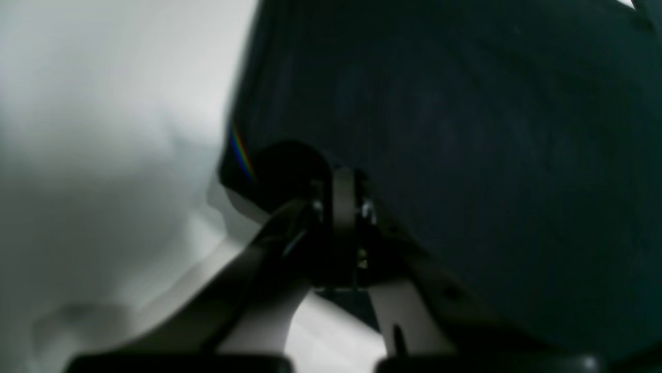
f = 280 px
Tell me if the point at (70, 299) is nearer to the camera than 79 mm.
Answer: No.
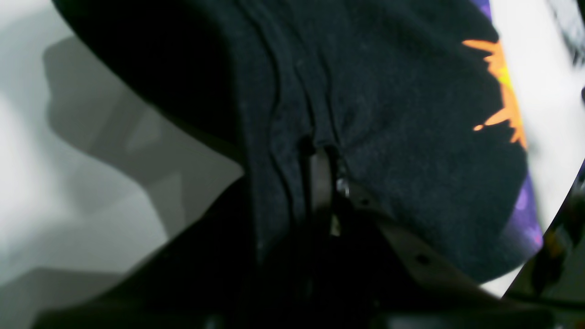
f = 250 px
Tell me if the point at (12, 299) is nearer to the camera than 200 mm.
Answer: Yes.
